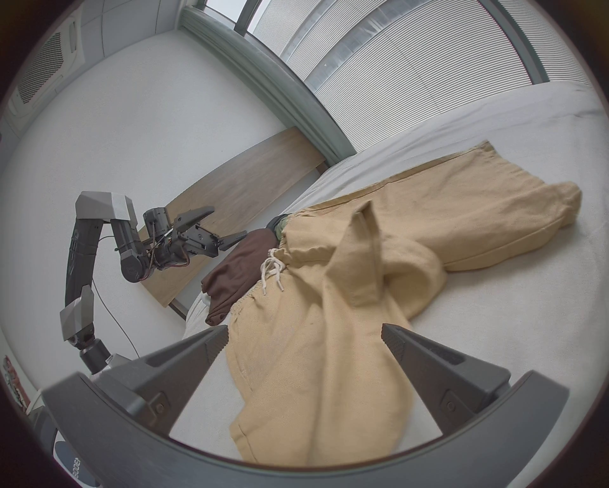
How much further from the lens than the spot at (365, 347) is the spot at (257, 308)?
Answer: about 6.6 inches
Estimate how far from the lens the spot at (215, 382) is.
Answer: about 7.1 inches
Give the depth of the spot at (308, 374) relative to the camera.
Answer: about 4.5 inches
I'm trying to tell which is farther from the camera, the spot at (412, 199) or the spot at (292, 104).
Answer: the spot at (292, 104)
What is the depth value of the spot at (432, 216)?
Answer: about 6.4 inches
